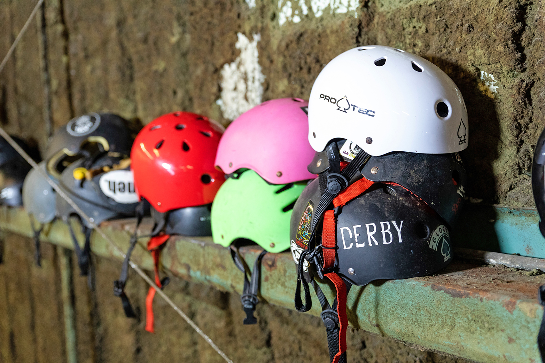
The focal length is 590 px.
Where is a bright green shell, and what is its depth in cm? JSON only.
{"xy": [254, 211], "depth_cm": 116.9}
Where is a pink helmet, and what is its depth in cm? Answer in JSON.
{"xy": [270, 141], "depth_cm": 116.9}
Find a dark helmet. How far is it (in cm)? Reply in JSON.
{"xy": [377, 235], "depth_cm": 94.0}
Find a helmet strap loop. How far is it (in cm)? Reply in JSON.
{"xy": [125, 266], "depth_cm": 144.4}
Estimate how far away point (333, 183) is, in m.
0.967
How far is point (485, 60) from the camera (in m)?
1.039
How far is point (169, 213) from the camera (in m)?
1.396
